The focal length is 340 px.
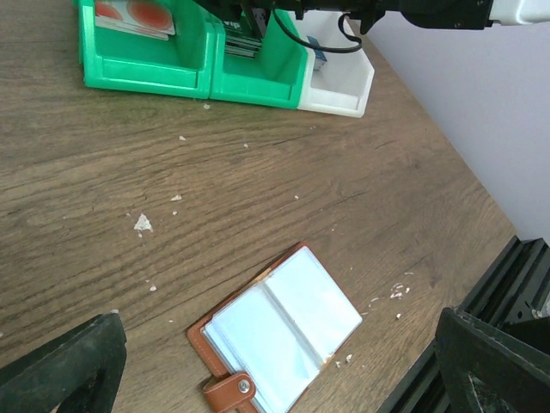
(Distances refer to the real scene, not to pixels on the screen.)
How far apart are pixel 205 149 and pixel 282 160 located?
0.320 feet

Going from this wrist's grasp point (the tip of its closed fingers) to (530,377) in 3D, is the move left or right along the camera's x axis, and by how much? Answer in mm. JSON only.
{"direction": "right", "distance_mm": 45}

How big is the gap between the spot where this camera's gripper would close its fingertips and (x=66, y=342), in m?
0.052

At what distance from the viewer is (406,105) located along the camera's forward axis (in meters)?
0.657

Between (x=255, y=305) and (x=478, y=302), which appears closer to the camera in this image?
(x=255, y=305)

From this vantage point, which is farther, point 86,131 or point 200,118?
point 200,118

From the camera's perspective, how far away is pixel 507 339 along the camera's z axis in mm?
71

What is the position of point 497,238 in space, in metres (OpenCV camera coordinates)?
(0.380, 0.051, 0.580)

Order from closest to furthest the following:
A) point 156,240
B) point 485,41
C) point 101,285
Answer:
1. point 101,285
2. point 156,240
3. point 485,41

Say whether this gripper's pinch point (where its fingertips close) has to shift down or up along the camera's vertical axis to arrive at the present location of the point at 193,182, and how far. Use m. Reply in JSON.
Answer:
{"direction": "up", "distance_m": 0.062}

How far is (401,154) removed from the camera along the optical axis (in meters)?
0.559

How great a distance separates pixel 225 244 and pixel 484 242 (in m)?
0.456

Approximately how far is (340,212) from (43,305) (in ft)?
1.035

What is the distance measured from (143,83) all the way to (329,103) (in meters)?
0.242

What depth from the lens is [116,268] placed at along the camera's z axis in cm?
26.9

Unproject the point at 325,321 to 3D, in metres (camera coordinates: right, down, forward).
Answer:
(0.045, 0.108, 0.324)

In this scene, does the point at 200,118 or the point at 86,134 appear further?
the point at 200,118

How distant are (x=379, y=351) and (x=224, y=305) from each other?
176 mm

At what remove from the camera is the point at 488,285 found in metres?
0.502

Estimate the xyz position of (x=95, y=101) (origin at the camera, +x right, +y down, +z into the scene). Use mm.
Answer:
(-182, -108, 333)

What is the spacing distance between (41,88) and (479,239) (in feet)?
2.047

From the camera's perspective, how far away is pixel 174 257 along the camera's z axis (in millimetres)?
296

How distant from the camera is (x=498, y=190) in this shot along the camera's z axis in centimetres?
67.7

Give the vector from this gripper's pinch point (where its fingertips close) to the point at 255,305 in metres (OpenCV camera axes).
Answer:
(-0.021, 0.051, 0.204)

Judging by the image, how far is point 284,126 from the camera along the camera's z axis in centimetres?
45.1

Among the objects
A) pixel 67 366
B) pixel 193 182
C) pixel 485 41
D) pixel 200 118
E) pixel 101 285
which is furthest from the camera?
pixel 485 41

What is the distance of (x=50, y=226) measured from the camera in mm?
260
